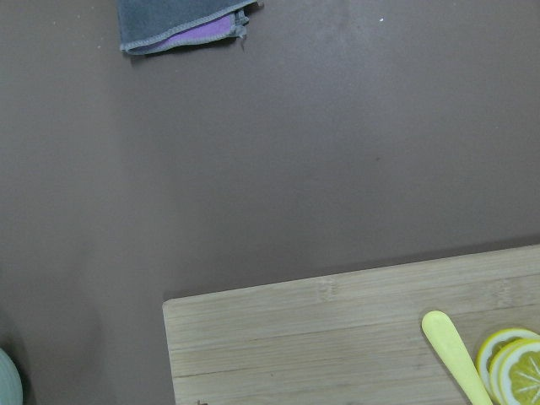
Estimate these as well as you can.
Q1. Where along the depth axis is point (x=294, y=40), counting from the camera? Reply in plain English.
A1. Along the camera's viewing axis, point (x=294, y=40) is 0.356 metres out.

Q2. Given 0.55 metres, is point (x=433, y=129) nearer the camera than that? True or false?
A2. true

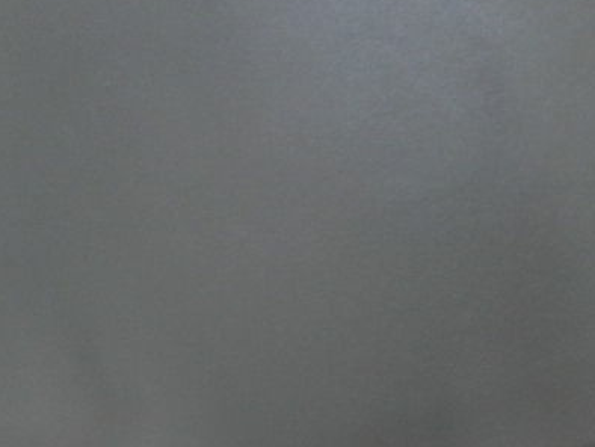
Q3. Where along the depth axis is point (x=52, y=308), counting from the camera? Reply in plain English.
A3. Along the camera's viewing axis, point (x=52, y=308) is 0.282 metres out.

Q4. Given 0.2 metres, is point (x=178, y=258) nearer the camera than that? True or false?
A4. false

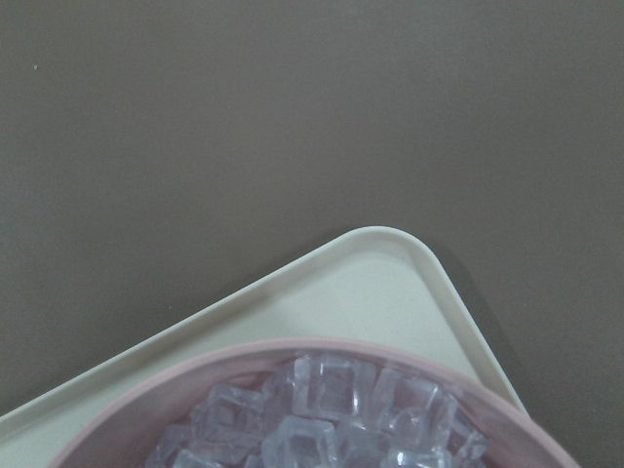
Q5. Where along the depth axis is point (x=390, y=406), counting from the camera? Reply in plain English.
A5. Along the camera's viewing axis, point (x=390, y=406) is 0.159 metres out.

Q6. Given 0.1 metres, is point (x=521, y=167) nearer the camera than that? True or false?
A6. false

